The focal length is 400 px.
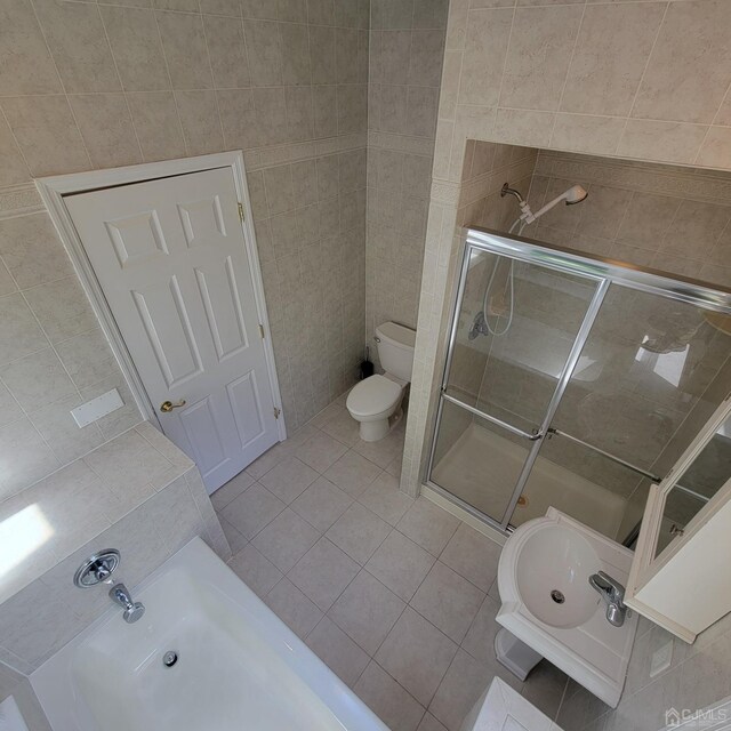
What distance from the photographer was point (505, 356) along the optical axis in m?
2.24

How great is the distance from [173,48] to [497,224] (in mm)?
1556

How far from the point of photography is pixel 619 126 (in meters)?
1.17

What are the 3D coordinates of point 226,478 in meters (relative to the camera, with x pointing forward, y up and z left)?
(2.64, -0.75, 0.92)

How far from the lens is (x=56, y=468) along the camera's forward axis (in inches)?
67.9

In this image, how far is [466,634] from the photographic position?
198cm

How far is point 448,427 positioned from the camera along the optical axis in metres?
2.47

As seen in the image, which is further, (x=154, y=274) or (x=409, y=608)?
(x=409, y=608)

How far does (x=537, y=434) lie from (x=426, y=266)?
103 cm

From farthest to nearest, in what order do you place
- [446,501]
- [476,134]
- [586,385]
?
[446,501] → [586,385] → [476,134]

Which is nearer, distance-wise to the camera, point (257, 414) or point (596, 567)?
point (596, 567)

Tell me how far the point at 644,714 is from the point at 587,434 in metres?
1.35

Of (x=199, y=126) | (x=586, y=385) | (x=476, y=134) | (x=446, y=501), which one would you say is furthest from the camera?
(x=446, y=501)

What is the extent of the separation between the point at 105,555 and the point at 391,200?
7.96ft

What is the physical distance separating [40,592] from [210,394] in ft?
3.59

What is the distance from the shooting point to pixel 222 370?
7.43 feet

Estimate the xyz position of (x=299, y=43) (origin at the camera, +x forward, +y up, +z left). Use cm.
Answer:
(188, 152, 31)

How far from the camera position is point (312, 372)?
2932mm

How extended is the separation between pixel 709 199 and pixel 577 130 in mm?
1092

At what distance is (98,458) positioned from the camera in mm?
1795

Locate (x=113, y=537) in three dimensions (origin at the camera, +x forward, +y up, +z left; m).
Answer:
(1.60, -0.69, 1.01)

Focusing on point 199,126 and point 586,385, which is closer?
point 199,126

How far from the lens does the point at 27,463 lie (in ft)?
5.35
